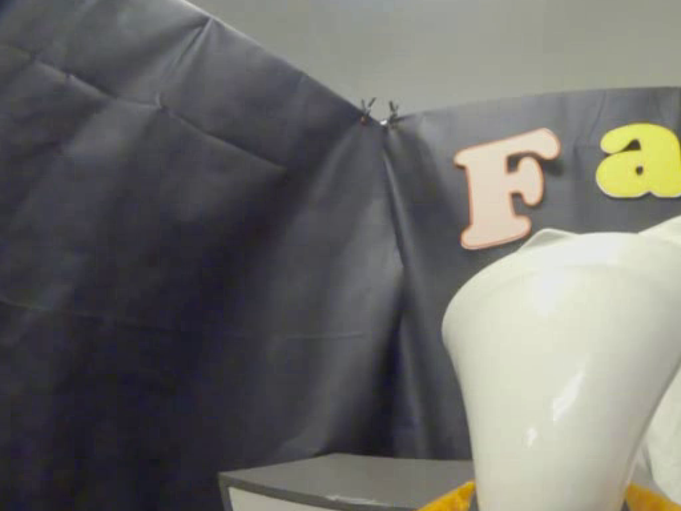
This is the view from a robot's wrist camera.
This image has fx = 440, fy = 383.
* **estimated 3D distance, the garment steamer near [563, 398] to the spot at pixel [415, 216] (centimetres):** 95.2
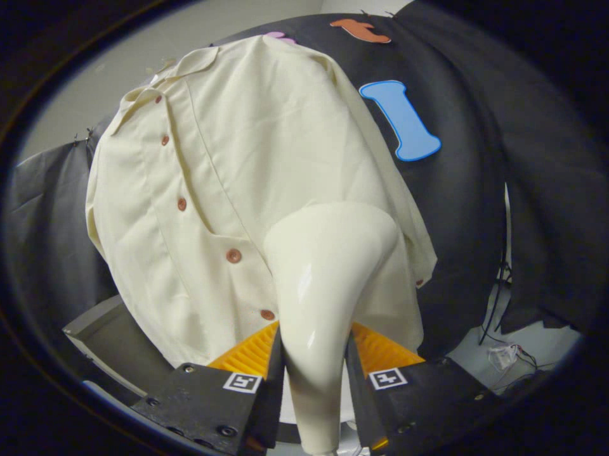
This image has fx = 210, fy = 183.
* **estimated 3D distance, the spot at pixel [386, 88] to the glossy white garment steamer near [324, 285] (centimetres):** 61.6
